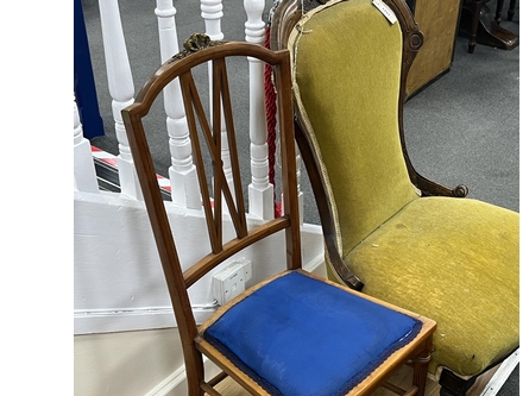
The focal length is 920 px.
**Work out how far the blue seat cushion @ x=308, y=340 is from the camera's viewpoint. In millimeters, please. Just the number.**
1712

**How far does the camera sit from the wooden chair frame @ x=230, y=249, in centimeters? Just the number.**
182.5

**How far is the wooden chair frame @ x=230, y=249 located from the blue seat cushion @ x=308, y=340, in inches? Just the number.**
10.3

